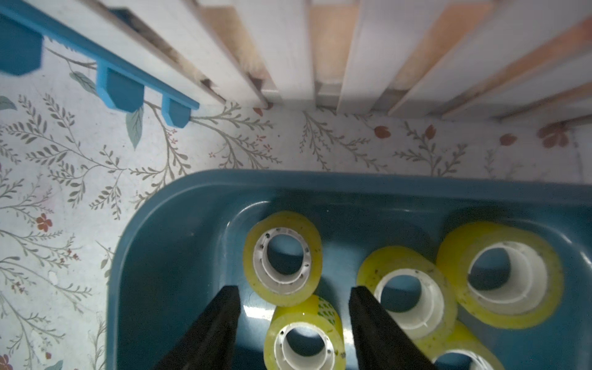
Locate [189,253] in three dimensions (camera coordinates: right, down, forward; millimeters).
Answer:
(-58, 38, 117)

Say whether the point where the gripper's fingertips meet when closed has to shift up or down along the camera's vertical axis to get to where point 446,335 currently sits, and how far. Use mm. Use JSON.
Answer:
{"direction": "down", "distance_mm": 25}

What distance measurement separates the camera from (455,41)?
6.4 centimetres

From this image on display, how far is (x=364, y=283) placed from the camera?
0.392 feet

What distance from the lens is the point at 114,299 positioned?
0.083 m

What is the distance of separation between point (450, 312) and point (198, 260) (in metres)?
0.143

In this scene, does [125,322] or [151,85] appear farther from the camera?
[151,85]

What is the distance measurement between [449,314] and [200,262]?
5.61 inches

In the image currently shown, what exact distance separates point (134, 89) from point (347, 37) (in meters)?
0.104

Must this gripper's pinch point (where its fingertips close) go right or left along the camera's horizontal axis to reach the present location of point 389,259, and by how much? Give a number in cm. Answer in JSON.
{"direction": "right", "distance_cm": 5.3}

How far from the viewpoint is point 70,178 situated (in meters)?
0.168

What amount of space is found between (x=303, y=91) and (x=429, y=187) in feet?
0.229

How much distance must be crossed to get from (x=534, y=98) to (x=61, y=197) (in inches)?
12.12

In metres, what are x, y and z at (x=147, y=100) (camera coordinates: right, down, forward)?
(-0.109, -0.057, 0.156)

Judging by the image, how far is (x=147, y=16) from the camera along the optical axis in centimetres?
6.2

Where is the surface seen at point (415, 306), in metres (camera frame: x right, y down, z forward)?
(0.074, 0.070, 0.124)

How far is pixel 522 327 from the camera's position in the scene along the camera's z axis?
10.4cm

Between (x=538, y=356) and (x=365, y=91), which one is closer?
(x=365, y=91)

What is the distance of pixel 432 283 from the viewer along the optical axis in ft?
0.366

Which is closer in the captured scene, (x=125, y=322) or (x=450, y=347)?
(x=125, y=322)

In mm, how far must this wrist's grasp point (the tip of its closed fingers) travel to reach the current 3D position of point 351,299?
28

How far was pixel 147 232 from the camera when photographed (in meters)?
0.085

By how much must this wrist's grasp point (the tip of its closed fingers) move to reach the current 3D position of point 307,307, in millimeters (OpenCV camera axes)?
(8, 18, 27)

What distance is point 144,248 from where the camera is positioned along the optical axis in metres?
0.087

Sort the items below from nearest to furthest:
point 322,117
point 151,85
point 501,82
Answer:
point 501,82 → point 151,85 → point 322,117

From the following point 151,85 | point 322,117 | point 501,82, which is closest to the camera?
point 501,82

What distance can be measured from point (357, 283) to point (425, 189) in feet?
0.272
